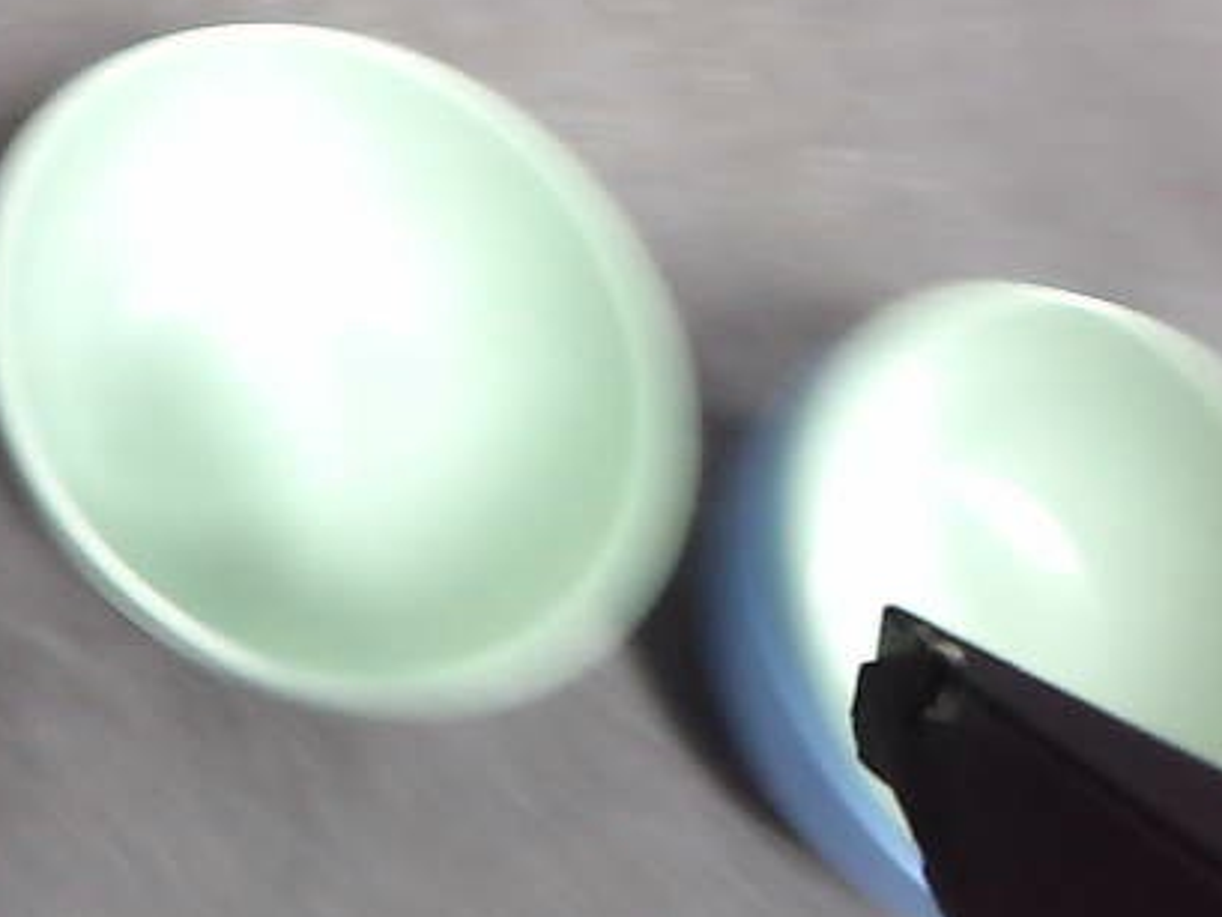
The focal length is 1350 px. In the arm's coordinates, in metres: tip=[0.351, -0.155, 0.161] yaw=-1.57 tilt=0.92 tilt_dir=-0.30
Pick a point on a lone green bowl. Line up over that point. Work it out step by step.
Lone green bowl: pixel (333, 353)
Spot straight below the gripper: (121, 890)
Gap right in the image ≈ 0.034 m
Gap up in the image ≈ 0.116 m
Image right, in the arm's axes = (cos(yaw), sin(yaw)) = (cos(-1.57), sin(-1.57)) = (0.001, -1.000)
Image up, in the arm's axes = (-sin(yaw), cos(yaw)) = (1.000, 0.001)
Move = gap right × image right + gap up × image up = 0.034 × (0.001, -1.000) + 0.116 × (1.000, 0.001) = (0.116, -0.034) m
New position = tip + move = (0.351, -0.155) + (0.116, -0.034) = (0.467, -0.189) m
Distance to move = √(0.116² + (-0.034)²) = 0.121 m
Lined up to begin with (within 0.02 m)? 0.121 ≥ 0.02, so no
